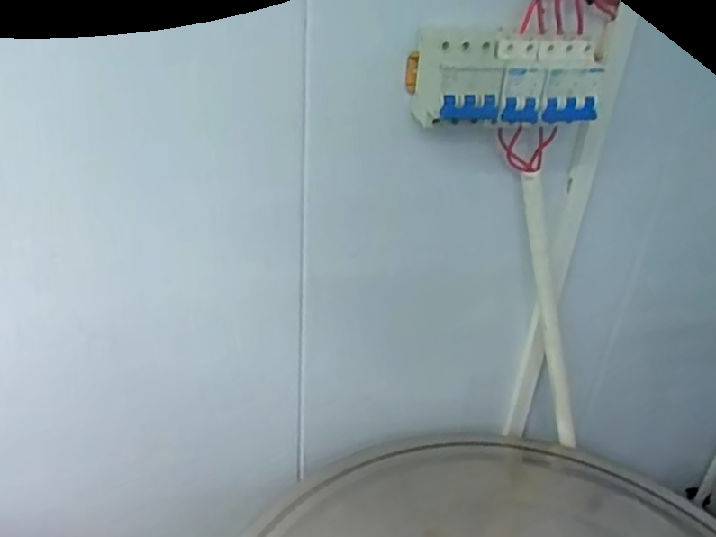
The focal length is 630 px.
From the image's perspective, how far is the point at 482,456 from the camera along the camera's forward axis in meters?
0.75

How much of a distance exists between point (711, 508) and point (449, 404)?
0.54m

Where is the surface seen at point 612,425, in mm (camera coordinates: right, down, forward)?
(451, 278, 1122)

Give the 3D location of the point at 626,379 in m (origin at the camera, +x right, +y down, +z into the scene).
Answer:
(0.457, 0.190, 1.081)

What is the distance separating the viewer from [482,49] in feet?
1.73

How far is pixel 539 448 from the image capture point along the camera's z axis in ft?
2.53

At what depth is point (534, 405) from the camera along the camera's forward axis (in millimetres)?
785

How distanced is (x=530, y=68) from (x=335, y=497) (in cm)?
46.9

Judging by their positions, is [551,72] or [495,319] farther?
[495,319]

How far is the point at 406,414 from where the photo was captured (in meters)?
0.86

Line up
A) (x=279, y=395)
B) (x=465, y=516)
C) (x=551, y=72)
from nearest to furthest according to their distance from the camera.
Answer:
1. (x=551, y=72)
2. (x=465, y=516)
3. (x=279, y=395)

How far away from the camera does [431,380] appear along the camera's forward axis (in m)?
0.84

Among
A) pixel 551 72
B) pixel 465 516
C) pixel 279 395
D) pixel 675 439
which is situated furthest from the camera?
pixel 675 439

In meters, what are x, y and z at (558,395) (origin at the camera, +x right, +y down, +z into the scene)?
(0.241, 0.153, 0.760)

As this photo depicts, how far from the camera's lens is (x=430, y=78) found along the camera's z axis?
534mm

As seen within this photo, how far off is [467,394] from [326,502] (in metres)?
0.25

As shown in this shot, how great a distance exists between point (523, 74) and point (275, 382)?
0.43 m

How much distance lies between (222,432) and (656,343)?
69.5 centimetres

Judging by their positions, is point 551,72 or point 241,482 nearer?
point 551,72

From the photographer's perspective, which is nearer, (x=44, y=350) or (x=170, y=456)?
(x=44, y=350)

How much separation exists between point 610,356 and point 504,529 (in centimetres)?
56.7

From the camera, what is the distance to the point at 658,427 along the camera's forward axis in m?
1.04

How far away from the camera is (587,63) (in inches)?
21.09
